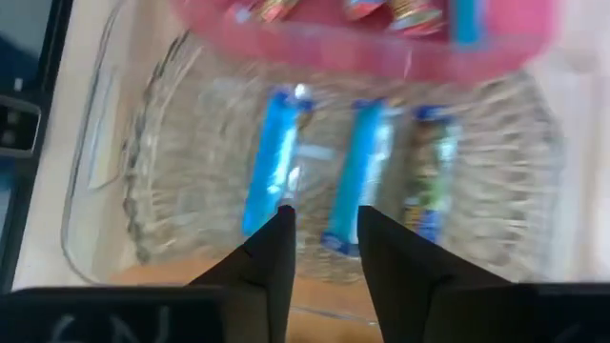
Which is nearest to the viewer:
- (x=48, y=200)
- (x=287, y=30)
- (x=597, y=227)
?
(x=287, y=30)

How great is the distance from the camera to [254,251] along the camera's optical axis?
0.07 metres

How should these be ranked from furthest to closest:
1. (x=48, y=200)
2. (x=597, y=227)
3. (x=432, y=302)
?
(x=48, y=200) > (x=597, y=227) > (x=432, y=302)

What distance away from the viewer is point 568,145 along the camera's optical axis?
0.856 ft

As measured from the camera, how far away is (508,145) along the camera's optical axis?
260 mm

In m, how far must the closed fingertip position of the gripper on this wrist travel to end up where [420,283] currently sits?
0.05

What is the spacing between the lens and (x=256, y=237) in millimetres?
79

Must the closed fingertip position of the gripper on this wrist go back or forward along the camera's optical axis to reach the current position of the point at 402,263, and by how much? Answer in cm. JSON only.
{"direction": "back", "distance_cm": 3.7}

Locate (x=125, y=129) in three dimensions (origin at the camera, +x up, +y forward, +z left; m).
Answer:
(0.036, 0.280, 0.161)

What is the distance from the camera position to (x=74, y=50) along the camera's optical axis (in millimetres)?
289

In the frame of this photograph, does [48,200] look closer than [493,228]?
No

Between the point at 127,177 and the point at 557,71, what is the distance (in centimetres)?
38.8

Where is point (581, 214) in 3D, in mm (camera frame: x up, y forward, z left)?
(-38, 257, -233)

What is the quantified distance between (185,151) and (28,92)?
15.1 centimetres

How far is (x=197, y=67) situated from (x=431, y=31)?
7.90 inches

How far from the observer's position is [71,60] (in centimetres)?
28.9

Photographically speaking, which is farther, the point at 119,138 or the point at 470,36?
the point at 119,138

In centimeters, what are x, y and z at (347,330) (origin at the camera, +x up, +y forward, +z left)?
(-13.4, 25.6, -3.7)

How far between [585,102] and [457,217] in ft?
0.49

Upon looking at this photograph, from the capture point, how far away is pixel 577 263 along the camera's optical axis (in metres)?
0.25

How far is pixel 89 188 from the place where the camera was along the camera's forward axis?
27.9cm

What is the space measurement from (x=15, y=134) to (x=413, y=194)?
331mm

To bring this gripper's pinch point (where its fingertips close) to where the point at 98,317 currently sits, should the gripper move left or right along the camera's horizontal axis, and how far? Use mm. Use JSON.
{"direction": "left", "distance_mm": 33}

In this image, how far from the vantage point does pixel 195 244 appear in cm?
26.9

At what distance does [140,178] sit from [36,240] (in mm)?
113

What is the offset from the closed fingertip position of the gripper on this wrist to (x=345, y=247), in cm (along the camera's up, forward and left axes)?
(-4.3, 13.4, -2.3)

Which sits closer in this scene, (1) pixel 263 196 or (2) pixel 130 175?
(1) pixel 263 196
